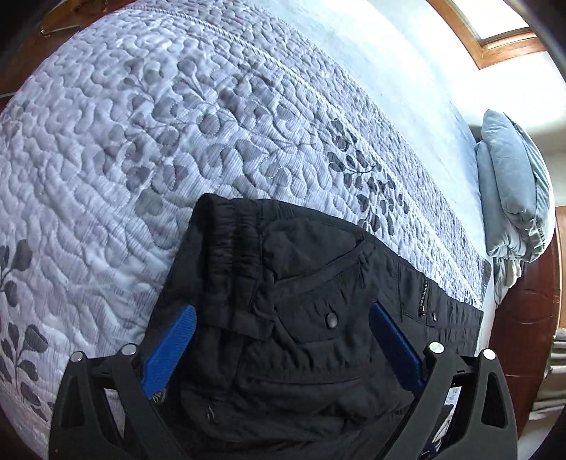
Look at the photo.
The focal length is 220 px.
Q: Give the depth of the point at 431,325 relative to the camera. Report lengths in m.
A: 0.286 m or so.
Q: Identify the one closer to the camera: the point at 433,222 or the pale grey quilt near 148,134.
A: The pale grey quilt near 148,134, I think.
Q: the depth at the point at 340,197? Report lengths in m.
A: The camera is 0.232 m from the point at 340,197.
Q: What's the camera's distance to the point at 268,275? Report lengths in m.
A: Roughly 0.153 m from the viewpoint.
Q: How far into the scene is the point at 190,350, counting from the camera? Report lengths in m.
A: Maybe 0.117 m.
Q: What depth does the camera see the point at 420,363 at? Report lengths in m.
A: Somewhere near 0.062 m.
